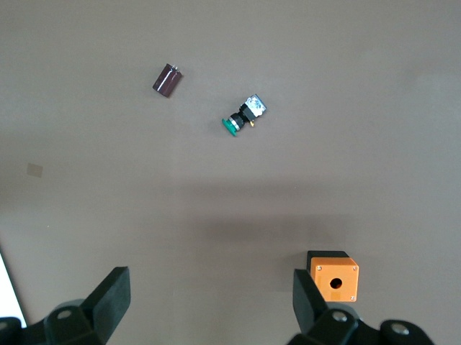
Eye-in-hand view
my fingertips and the maroon cylinder: how far apart? Report lengths in cm.
41.1
